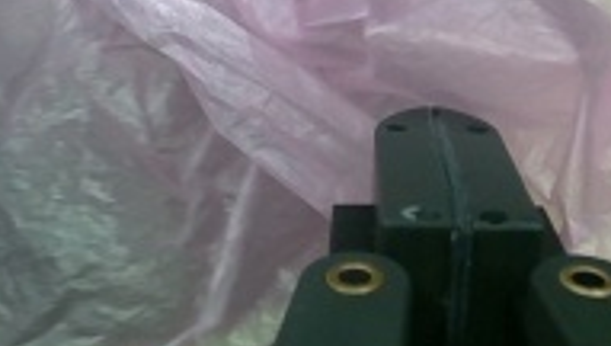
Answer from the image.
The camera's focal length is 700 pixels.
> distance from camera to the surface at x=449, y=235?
approx. 7.8 cm
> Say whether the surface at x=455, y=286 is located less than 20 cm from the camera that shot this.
yes
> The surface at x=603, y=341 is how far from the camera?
approx. 6.1 cm
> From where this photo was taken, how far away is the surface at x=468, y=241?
approx. 7.7 cm
